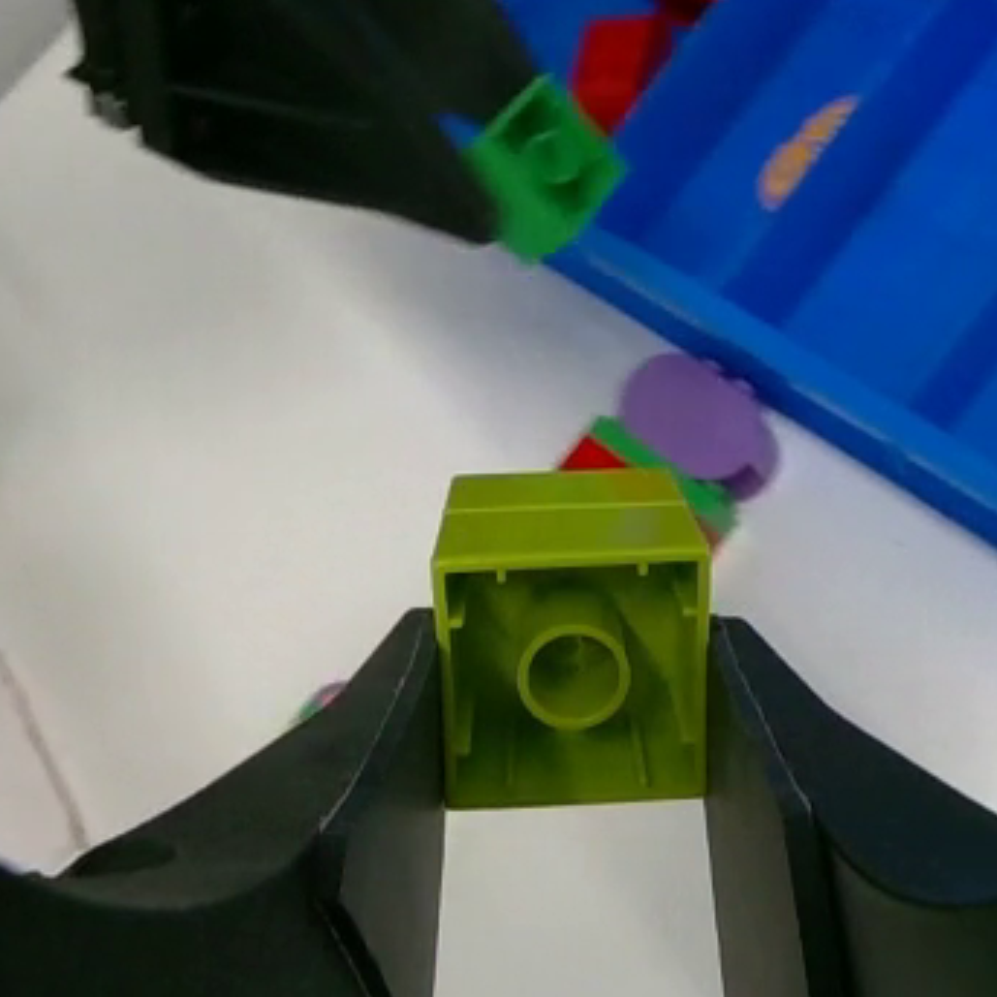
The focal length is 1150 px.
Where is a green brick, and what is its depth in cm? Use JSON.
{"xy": [550, 170], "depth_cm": 28.3}
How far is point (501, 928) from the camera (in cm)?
42.9
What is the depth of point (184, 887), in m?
0.063
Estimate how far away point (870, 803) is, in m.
0.085
